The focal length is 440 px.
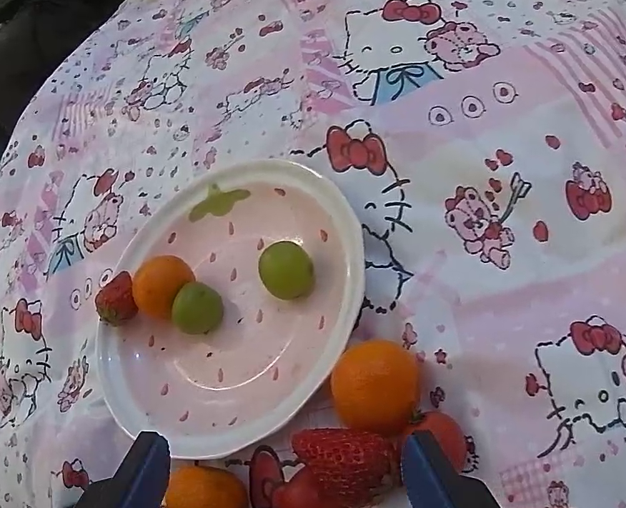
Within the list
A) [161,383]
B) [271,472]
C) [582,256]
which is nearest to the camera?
[582,256]

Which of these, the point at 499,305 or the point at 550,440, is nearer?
the point at 550,440

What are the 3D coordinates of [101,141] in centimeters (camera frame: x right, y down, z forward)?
(-23.9, -13.8, 45.8)

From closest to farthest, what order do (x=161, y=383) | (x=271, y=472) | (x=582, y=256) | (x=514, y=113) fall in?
1. (x=582, y=256)
2. (x=271, y=472)
3. (x=514, y=113)
4. (x=161, y=383)

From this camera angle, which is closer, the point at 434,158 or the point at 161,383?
the point at 434,158

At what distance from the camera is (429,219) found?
0.24 m

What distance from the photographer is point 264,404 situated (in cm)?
22.8

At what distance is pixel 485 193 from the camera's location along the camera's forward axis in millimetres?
223

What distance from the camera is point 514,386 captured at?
167 millimetres

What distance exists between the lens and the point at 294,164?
0.28 metres

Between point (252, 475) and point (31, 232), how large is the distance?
1.183ft

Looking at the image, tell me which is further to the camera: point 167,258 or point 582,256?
point 167,258

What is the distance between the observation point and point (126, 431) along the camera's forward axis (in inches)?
9.17

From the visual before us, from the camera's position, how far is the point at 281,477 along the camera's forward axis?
20.3 centimetres

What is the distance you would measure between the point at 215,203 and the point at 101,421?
17.5 centimetres

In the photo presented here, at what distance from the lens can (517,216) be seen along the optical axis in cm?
21.0

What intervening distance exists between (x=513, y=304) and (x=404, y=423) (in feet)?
0.25

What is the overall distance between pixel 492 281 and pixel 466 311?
0.82 inches

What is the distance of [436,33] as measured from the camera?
295mm

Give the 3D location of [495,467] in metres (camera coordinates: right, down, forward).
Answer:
(0.078, 0.086, 0.157)

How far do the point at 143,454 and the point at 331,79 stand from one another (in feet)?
0.96

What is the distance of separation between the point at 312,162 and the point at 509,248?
0.14m

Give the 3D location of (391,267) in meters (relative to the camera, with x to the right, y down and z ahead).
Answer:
(0.043, 0.007, 0.239)
